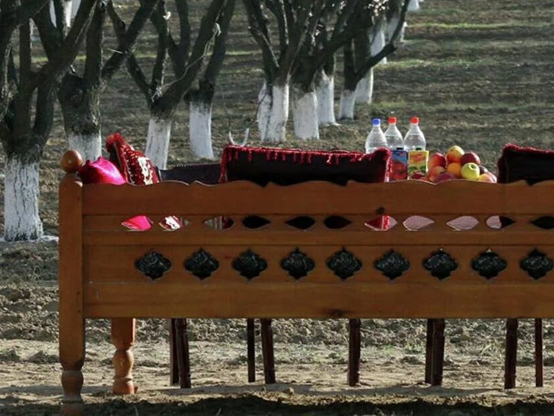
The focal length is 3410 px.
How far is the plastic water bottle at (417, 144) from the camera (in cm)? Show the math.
Endpoints: (412, 116), (420, 178)
True size ≈ 32.9 cm
Size in the image = √((420 - 412)² + (178 - 116)²) = 63 px
Depth = focal length · true size / size in the image = 3410 · 32.9 / 63 = 1780.8 cm
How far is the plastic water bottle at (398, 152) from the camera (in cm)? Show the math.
Endpoints: (393, 116), (400, 180)
True size ≈ 33.6 cm
Size in the image = √((400 - 393)² + (180 - 116)²) = 64 px
Depth = focal length · true size / size in the image = 3410 · 33.6 / 64 = 1790.2 cm
